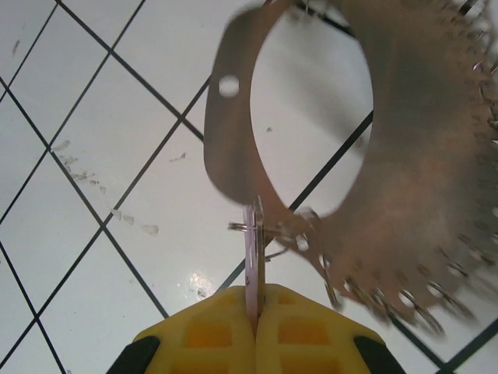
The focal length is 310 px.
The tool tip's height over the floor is 3 in.
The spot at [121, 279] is 0 in above the floor.
